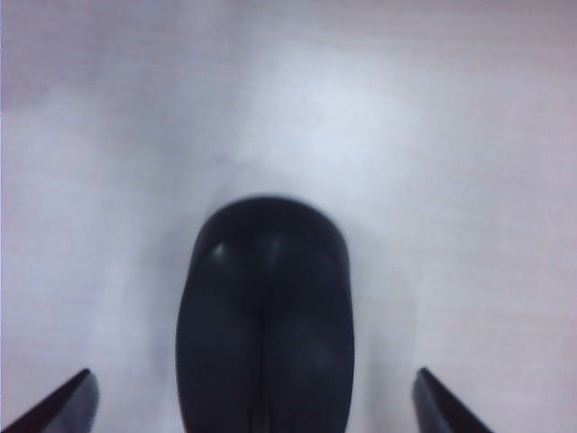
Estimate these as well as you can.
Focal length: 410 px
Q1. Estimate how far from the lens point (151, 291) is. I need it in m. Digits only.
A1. 0.170

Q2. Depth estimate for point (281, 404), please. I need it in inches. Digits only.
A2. 5.5

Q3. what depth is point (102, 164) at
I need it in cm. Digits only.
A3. 17.1

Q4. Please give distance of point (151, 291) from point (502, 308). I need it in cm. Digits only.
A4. 14.1

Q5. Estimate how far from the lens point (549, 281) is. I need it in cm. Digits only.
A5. 16.2

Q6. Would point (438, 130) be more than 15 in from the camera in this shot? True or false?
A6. False.

